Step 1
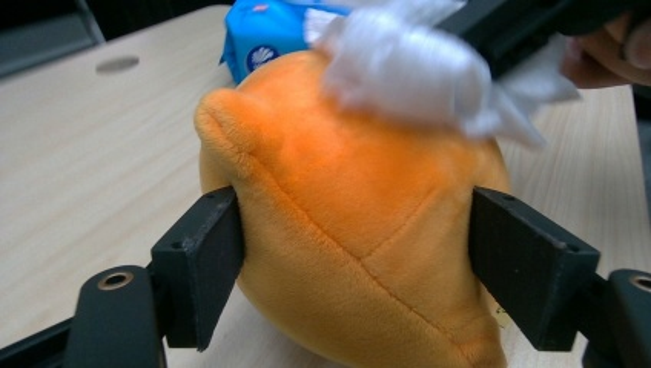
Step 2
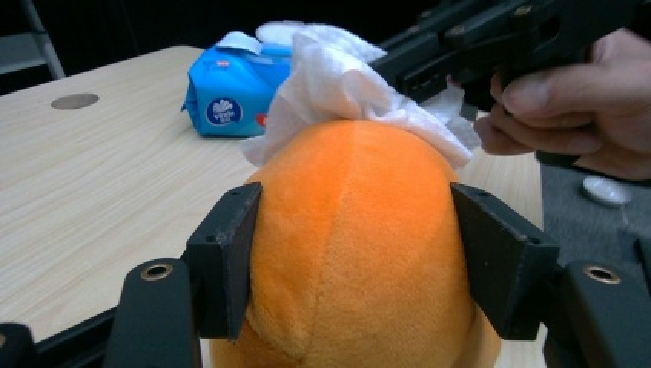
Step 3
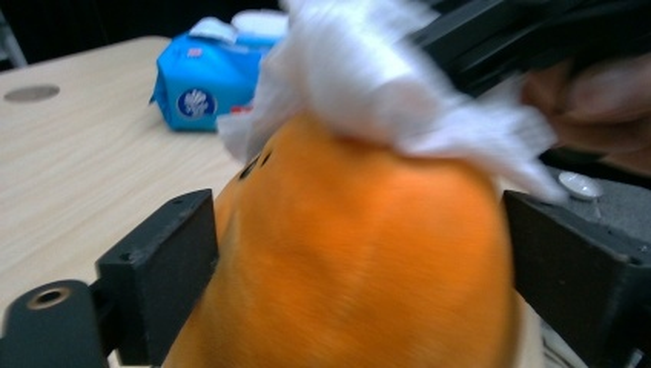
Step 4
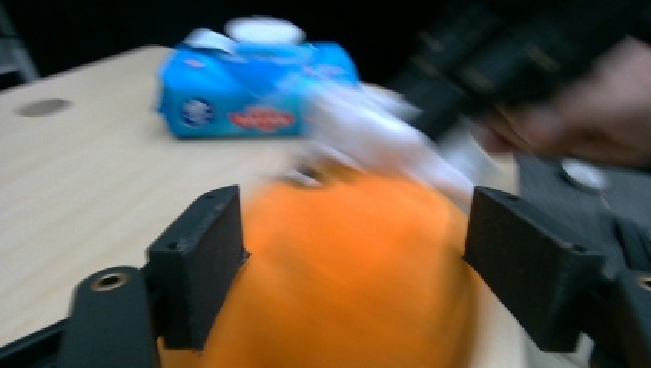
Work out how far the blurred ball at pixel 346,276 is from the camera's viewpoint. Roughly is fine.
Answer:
9 centimetres
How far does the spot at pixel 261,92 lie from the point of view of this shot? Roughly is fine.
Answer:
32 centimetres
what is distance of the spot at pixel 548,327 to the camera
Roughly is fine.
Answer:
7 centimetres
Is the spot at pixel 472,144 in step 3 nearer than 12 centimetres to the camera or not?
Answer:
yep
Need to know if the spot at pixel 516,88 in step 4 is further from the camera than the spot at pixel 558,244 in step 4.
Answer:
yep
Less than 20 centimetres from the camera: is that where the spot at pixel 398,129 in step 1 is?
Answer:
yep
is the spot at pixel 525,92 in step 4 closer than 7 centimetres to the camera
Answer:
nope
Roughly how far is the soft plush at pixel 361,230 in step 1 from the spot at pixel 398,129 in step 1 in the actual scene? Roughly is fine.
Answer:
3 centimetres
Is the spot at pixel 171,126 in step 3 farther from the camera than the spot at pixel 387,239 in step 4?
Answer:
yep
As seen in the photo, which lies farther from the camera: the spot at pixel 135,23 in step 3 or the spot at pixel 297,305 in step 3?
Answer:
the spot at pixel 135,23 in step 3
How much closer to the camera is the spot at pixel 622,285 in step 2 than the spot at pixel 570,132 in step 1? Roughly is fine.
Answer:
20 centimetres
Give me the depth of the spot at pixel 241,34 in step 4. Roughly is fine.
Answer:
39 centimetres
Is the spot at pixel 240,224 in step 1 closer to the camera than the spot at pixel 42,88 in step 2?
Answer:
yep
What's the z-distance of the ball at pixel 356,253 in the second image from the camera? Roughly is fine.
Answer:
8 centimetres
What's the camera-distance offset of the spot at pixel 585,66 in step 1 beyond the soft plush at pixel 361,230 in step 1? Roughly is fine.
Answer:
6 centimetres
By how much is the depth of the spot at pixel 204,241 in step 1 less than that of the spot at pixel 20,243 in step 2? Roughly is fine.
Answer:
16 centimetres
